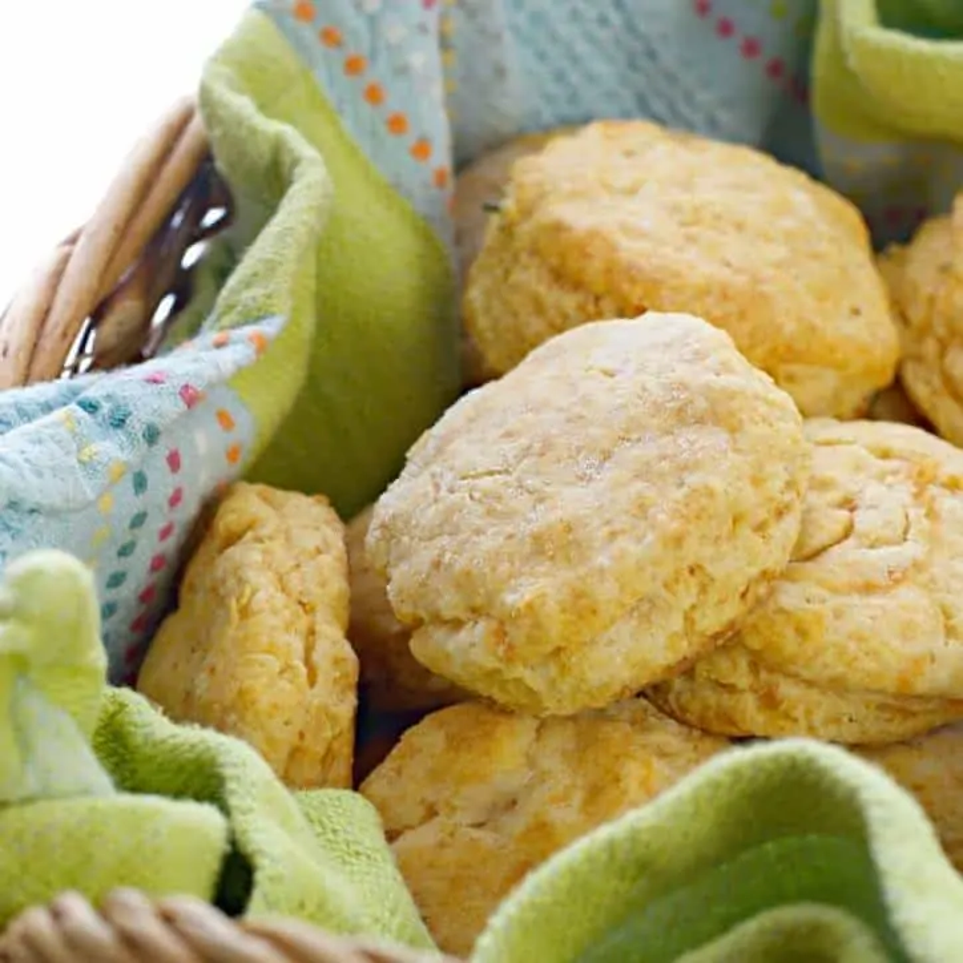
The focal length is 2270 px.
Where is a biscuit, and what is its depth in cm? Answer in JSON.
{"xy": [595, 515], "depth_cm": 31.8}
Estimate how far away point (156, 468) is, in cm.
33.0
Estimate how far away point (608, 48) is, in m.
0.438
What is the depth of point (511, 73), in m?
0.429
